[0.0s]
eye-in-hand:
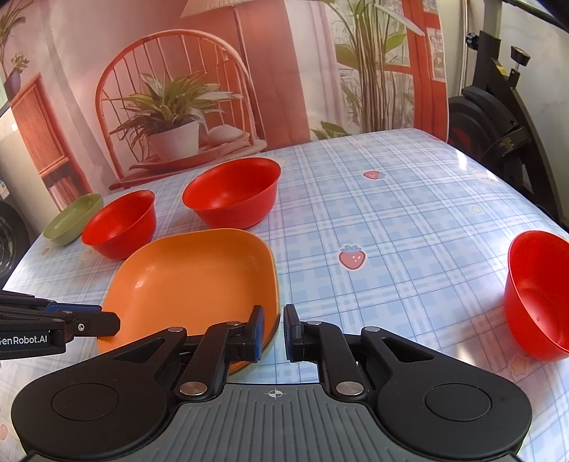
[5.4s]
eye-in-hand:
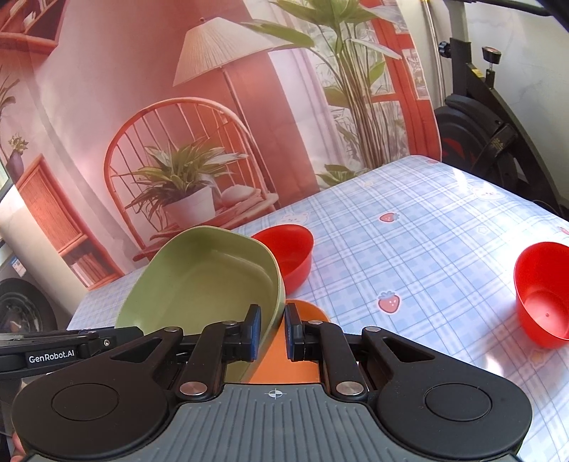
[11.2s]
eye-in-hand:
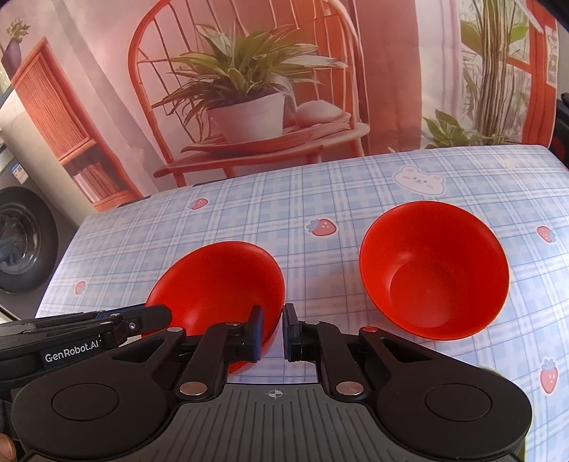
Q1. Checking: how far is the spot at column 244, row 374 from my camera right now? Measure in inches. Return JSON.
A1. {"result_in": 8.0}

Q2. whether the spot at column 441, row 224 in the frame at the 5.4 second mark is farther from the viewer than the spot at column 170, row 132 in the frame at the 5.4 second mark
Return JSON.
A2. {"result": false}

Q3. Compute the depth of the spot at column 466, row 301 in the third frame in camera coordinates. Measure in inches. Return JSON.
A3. {"result_in": 6.7}

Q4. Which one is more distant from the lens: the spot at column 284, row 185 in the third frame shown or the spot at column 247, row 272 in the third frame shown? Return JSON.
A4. {"result": "spot at column 284, row 185 in the third frame shown"}

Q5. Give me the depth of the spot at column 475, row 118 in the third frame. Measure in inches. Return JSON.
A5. {"result_in": 15.6}

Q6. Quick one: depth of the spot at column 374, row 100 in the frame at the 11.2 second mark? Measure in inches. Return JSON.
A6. {"result_in": 16.6}

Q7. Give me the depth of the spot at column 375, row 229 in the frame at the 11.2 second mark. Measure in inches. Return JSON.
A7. {"result_in": 7.7}

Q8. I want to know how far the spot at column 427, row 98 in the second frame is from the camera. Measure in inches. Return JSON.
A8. {"result_in": 22.2}

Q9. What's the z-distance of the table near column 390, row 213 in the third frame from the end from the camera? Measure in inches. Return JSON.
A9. {"result_in": 11.1}

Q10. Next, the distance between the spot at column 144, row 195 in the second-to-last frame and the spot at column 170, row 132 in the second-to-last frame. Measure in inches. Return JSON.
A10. {"result_in": 7.4}

